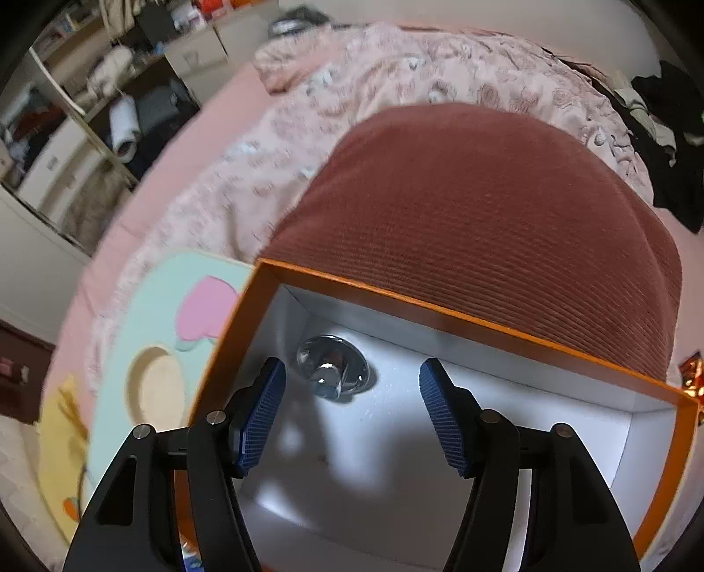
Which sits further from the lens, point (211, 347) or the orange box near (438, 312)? point (211, 347)
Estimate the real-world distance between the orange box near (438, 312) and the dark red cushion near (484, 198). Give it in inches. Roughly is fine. Best guess: 3 inches.
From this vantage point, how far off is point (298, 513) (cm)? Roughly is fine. I'd estimate 11 centimeters.
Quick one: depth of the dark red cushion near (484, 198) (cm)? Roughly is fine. Roughly 11 centimeters from the viewpoint.
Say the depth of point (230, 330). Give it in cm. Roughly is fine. It's roughly 10 centimeters from the lens.
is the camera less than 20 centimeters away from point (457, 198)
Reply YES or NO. YES.
